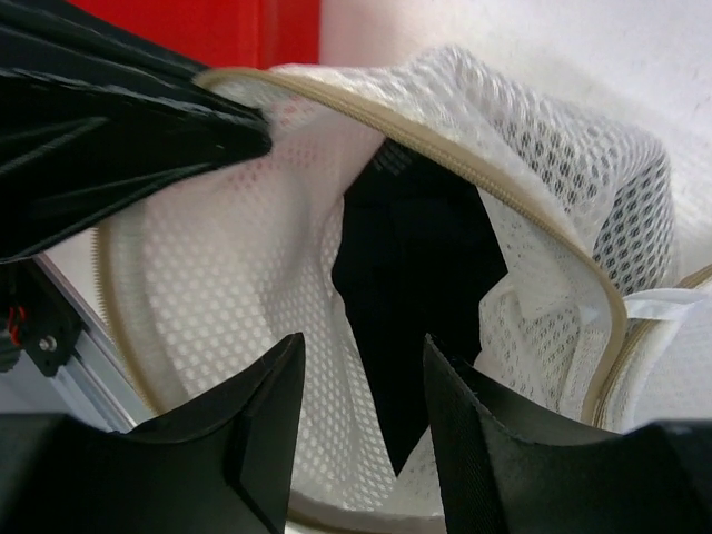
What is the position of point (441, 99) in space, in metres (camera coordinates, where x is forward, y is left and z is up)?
(0.105, -0.018, 0.042)

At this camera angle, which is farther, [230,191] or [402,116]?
[230,191]

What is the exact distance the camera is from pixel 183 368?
0.144 metres

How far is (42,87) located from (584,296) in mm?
150

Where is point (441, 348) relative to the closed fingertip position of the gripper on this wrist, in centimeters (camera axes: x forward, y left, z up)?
(-3.0, -2.2, -0.3)

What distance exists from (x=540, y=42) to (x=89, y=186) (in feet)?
0.673

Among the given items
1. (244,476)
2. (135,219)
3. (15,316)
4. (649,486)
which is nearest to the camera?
(649,486)

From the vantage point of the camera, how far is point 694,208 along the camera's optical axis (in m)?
0.191

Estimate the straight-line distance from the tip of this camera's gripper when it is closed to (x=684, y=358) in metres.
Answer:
0.151

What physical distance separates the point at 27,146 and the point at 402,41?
0.197 metres

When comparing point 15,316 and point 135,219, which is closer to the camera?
point 135,219

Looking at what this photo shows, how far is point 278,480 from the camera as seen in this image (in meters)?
0.103

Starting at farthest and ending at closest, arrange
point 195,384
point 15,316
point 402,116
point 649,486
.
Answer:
point 15,316 > point 195,384 > point 402,116 > point 649,486

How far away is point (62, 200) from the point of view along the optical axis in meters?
0.115

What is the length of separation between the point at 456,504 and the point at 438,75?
99 millimetres

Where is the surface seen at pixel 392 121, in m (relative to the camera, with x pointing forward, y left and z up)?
(0.094, -0.006, 0.033)

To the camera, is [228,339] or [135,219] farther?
[228,339]

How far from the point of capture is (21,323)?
0.397 m

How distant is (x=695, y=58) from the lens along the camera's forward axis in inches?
7.31

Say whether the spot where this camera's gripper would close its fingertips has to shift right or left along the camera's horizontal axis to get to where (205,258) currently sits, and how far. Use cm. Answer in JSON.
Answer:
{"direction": "left", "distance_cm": 5.1}

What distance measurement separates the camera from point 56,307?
37.4 cm

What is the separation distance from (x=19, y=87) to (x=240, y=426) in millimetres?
79

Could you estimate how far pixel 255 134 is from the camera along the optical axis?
11.2cm

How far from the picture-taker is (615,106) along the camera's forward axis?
20.0cm

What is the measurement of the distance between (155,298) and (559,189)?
12.8 centimetres

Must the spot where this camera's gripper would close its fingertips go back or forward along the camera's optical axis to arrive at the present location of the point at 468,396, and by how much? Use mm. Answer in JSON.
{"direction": "back", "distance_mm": 65}

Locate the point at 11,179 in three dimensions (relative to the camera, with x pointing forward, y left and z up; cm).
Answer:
(10.4, 8.5, 2.3)
